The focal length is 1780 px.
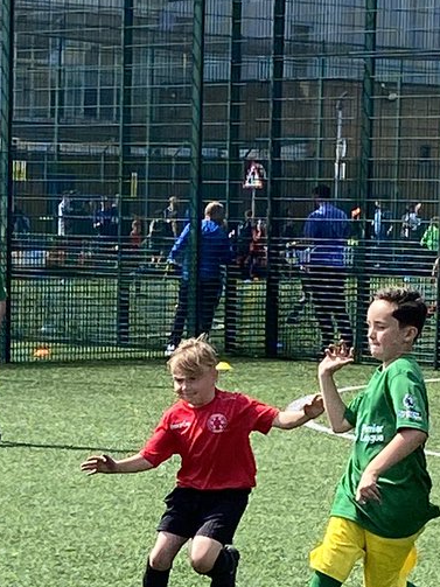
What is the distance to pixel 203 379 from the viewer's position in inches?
287

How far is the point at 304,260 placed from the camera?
65.0 ft

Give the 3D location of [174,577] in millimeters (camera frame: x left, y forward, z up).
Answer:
(215, 8466, -1361)

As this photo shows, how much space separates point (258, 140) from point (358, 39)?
19.8ft

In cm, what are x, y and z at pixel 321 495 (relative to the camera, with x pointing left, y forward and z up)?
(-62, 1086, -123)

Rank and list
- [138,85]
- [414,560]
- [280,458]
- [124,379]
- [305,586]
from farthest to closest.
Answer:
[138,85] > [124,379] > [280,458] > [305,586] > [414,560]

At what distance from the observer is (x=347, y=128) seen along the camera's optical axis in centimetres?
2225

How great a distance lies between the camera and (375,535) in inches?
262

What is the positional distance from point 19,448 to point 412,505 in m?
6.43

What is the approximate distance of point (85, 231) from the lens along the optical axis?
2017cm

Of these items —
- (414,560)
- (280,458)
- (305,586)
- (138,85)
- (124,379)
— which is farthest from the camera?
(138,85)

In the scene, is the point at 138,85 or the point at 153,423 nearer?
the point at 153,423

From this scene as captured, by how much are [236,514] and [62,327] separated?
41.1 ft

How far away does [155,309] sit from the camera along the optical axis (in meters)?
20.3

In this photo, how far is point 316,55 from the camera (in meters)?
20.4

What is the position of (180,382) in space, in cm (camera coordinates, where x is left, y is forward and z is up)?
(16, 728, -36)

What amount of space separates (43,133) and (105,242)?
4.68ft

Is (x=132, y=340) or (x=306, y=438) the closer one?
(x=306, y=438)

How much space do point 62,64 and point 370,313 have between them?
47.4 feet

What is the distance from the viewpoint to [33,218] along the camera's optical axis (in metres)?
19.8

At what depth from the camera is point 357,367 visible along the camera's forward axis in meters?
19.2

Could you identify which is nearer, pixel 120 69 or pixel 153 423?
pixel 153 423

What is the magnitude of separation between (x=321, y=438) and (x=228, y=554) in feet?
20.9
